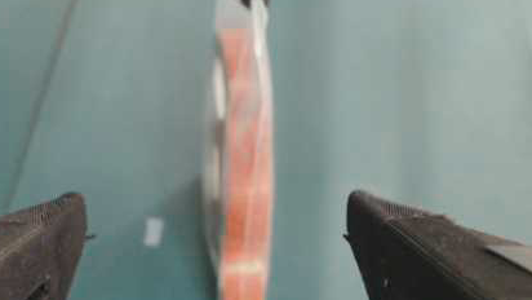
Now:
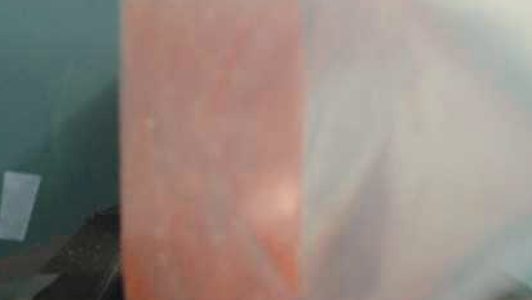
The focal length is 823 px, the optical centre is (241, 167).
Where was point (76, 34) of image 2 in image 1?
[178, 162]
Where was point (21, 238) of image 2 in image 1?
[157, 243]
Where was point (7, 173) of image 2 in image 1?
[150, 218]
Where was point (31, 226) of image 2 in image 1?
[161, 238]
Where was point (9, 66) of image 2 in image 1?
[149, 175]
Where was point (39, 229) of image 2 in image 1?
[165, 239]
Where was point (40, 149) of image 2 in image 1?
[164, 209]
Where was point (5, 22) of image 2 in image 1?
[146, 157]
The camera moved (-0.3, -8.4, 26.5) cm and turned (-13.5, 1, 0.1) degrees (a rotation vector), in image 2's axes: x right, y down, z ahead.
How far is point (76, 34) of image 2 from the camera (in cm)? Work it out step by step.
Same point in image 1: (178, 162)
Lens distortion: small
Without the rotation = (178, 162) rotated by (13.5, -1, -0.1) degrees = (161, -36)
Shift in x = 161 - 76 = 85 px
Pixels from centre = 161 - 241 = -80 px
Depth = (focal length × move right - pixels from centre × move ahead) / shift = (823 × (-0.3) - (-80) × 26.5) / 85 = (-246.9 - (-2120)) / 85 = 1873.1 / 85 = 22.0 cm
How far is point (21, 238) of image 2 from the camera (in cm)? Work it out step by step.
Same point in image 1: (157, 243)
Lens distortion: small
Without the rotation = (157, 243) rotated by (13.5, -1, -0.1) degrees = (142, 48)
Shift in y = 48 - 238 = -190 px
Pixels from centre = 48 - 167 = -119 px
Depth = (focal length × move down - pixels from centre × move ahead) / shift = (823 × (-8.4) - (-119) × 26.5) / (-190) = (-6913.2 - (-3153.5)) / (-190) = -3759.7 / (-190) = 19.8 cm
